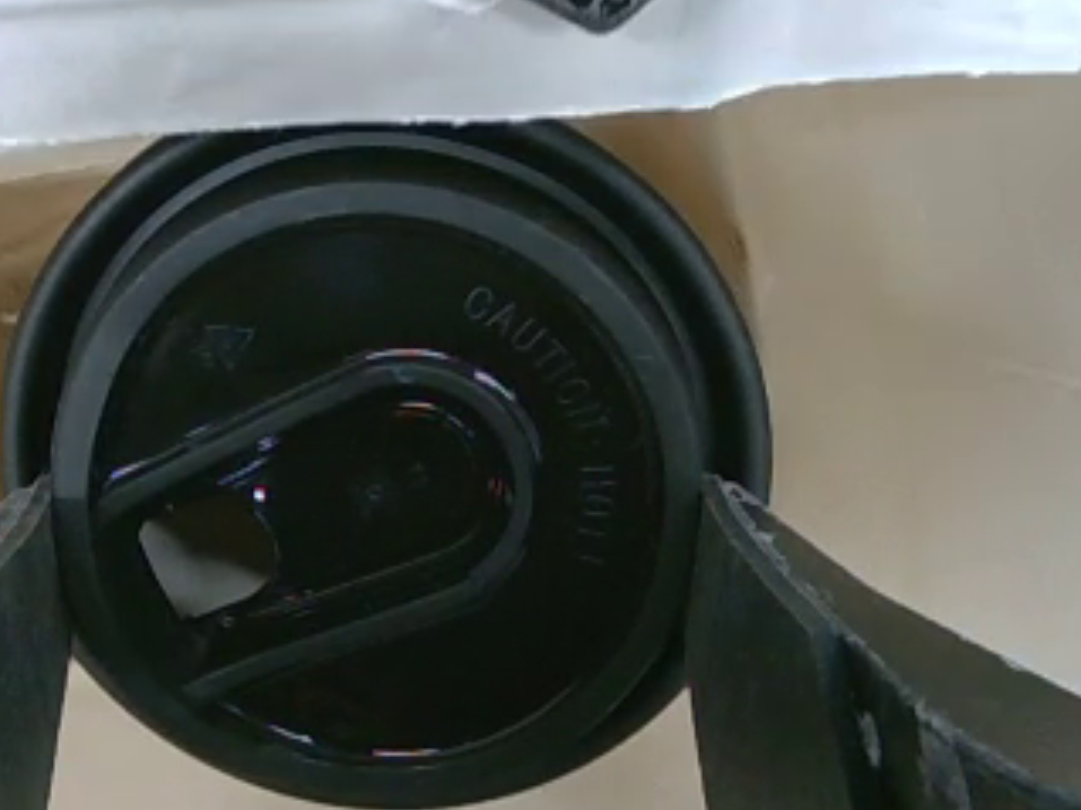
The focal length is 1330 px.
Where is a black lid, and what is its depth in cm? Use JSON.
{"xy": [371, 401], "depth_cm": 14.0}
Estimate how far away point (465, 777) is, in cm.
14.7
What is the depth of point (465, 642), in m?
0.14
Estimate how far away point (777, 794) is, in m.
0.11
